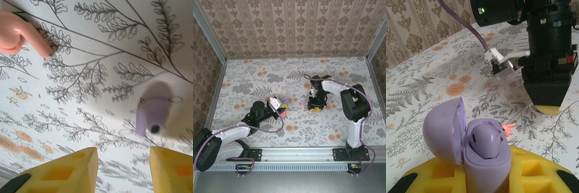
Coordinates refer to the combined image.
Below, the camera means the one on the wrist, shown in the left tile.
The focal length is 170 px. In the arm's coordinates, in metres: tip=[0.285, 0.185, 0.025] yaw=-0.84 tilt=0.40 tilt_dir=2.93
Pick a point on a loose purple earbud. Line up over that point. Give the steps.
Loose purple earbud: pixel (152, 115)
Going straight down, the gripper lands at: (131, 132)
Error right in the image ≈ 0.013 m
Error up in the image ≈ 0.028 m
Image right, in the arm's axes = (cos(yaw), sin(yaw)) = (cos(-0.84), sin(-0.84)) = (0.667, -0.745)
Image up, in the arm's axes = (-sin(yaw), cos(yaw)) = (0.745, 0.667)
Move = error right · image right + error up · image up = 0.013 · (0.667, -0.745) + 0.028 · (0.745, 0.667) = (0.030, 0.009) m
New position = tip + move = (0.285, 0.185) + (0.030, 0.009) = (0.315, 0.194) m
Distance to move = √(0.030² + 0.009²) = 0.031 m
Lined up to begin with (within 0.02 m)? 0.031 ≥ 0.02, so no
